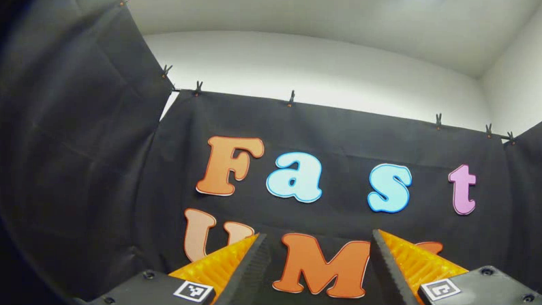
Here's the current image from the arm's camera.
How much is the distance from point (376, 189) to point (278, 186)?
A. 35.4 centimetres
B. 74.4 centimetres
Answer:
A.
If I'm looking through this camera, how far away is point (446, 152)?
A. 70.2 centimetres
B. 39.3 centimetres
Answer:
A.
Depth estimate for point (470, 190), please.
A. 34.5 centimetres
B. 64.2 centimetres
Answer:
B.
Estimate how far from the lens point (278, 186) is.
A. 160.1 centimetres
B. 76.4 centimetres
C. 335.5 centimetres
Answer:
B.
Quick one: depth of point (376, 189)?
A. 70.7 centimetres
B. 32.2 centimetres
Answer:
A.
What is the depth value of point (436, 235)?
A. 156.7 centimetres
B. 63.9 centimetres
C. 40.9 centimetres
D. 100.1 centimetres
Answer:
B.
